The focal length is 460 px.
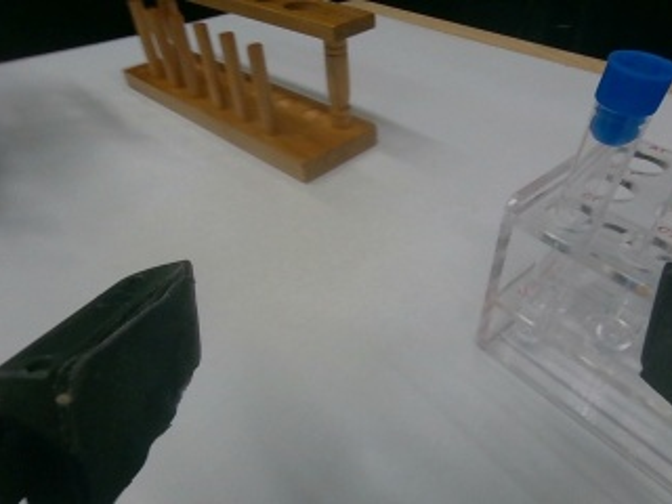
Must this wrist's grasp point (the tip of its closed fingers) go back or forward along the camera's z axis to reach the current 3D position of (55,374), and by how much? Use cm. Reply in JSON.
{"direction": "back", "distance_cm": 5.5}

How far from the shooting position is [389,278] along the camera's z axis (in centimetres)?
22.0

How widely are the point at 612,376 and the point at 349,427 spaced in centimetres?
9.4

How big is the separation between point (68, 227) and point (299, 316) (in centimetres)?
15.2

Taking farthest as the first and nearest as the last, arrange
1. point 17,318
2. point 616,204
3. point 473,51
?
point 473,51
point 17,318
point 616,204

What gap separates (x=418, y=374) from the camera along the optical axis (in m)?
0.179

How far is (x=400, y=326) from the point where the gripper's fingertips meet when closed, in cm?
9.1

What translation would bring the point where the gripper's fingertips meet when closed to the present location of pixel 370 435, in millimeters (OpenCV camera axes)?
(-6, 59, 51)

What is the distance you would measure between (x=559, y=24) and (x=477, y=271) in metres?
1.647

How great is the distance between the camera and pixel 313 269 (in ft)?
0.749

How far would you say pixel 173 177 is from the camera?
0.992ft

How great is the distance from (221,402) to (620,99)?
16.3cm

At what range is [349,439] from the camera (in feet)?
0.529

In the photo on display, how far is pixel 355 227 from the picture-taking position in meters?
0.251

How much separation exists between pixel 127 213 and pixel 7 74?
30.7 cm

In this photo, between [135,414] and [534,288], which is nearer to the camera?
[135,414]

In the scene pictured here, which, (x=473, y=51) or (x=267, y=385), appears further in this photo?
(x=473, y=51)

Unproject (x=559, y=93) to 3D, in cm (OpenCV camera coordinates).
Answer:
(18.7, -13.3, 36.6)

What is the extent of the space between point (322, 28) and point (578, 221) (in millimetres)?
183

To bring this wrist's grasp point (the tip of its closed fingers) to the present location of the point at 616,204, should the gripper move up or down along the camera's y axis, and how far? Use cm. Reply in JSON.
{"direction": "up", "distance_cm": 2.2}

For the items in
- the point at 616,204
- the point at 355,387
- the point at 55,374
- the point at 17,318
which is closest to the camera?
the point at 55,374

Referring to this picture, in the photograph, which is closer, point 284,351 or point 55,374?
point 55,374

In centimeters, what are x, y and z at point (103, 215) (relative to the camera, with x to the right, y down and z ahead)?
(-13.3, -2.1, 27.4)

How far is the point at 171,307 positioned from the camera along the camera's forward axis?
0.077 m

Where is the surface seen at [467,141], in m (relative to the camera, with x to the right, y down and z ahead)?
(0.093, -0.078, 0.315)

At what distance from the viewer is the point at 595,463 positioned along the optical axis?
0.483 feet

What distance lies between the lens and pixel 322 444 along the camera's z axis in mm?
161
